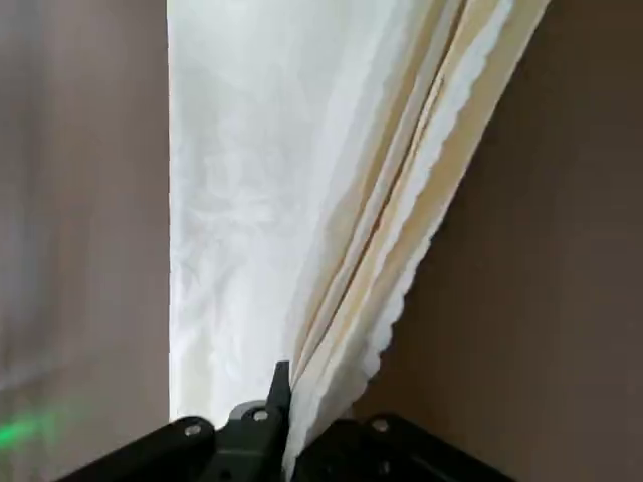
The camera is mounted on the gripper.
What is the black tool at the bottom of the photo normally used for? It is a gripper, used for grasping and holding things.
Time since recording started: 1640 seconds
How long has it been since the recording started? 1640 seconds
Quick sanity check: the point at 402,231 more than 10 centimetres out from the camera? Write 1 for yes and 0 for no. 1
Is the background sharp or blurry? The background is blurry, especially on the left side.
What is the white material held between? The black gripper's jaws
